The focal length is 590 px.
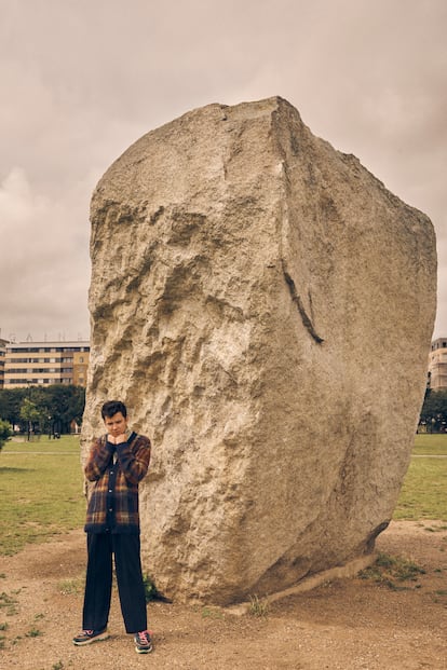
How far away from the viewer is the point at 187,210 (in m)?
6.74

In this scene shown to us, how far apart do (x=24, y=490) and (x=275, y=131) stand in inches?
611

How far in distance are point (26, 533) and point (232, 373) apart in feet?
24.2

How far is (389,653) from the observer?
18.3 ft

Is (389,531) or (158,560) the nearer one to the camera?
(158,560)

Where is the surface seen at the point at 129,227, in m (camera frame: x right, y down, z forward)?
(-1.18, -1.34, 7.39)

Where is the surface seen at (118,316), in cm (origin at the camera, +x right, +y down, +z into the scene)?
(-135, -24, 760)

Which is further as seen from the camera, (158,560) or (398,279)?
(398,279)

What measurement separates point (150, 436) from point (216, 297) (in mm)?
1915

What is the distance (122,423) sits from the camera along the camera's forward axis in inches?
231

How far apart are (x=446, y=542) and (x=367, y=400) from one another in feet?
15.7

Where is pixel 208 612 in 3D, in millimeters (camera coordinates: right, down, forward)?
(-159, 3024, 6469)

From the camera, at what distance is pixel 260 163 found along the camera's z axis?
21.8 feet

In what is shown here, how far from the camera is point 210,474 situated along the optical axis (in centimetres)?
653

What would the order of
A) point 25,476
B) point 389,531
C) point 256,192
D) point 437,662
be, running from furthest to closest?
1. point 25,476
2. point 389,531
3. point 256,192
4. point 437,662

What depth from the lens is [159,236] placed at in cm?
700

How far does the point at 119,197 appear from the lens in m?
7.41

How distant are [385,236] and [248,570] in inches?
189

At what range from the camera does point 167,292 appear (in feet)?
23.1

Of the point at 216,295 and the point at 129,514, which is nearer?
the point at 129,514

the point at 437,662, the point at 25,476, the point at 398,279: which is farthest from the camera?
the point at 25,476

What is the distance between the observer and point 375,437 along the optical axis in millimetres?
8008

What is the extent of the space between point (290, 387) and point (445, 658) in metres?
2.93
